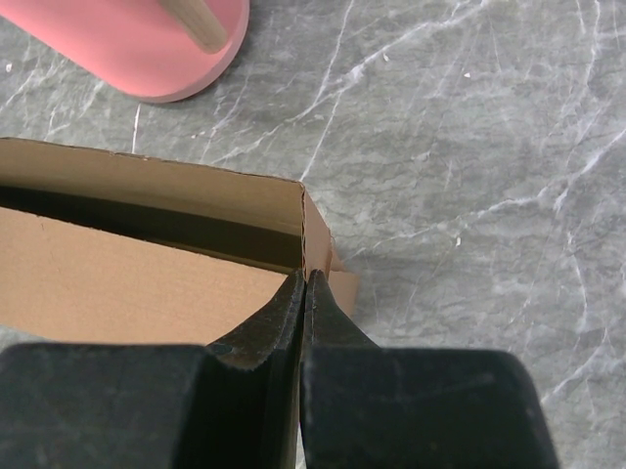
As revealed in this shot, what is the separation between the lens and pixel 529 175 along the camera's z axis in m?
0.334

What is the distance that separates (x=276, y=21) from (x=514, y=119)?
251 millimetres

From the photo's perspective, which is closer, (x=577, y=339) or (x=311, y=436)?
(x=311, y=436)

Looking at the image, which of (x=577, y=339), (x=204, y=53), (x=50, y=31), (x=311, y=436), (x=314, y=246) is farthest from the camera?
(x=50, y=31)

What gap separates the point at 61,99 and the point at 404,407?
0.527m

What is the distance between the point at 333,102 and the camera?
0.372 metres

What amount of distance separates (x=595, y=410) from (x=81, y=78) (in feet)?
1.967

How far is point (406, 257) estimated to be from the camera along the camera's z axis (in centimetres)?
34.8

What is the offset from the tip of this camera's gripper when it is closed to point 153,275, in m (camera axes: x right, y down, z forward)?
(-0.073, 0.001, 0.030)

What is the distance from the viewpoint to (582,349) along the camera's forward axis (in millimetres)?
317

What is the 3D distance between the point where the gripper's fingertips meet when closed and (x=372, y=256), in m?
0.212

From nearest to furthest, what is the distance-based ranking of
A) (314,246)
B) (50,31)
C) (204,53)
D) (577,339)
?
(314,246) → (577,339) → (204,53) → (50,31)

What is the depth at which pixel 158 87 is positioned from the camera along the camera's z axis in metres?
0.376

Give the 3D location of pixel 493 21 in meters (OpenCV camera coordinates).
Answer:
(0.159, -0.194, 0.349)

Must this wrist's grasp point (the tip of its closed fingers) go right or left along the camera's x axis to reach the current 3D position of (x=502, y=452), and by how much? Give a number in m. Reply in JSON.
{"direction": "right", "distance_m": 0.019}

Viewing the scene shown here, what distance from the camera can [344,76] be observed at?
0.371 meters

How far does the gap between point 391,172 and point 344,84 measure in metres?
0.098

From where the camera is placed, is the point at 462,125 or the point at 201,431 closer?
the point at 201,431

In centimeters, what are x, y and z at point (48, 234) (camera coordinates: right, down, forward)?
(-13.7, 0.1, 19.2)

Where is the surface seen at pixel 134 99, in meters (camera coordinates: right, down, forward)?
(-0.201, -0.145, 0.413)

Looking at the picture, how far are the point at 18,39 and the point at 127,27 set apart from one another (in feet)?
0.562

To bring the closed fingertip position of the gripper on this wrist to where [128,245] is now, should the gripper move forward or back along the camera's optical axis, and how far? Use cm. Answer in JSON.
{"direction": "forward", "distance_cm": 3.3}

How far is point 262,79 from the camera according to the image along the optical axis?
0.387 metres

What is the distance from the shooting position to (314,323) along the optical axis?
92 mm

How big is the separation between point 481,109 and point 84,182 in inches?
12.52

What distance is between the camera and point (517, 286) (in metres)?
0.330

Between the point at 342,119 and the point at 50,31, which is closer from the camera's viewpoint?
the point at 342,119
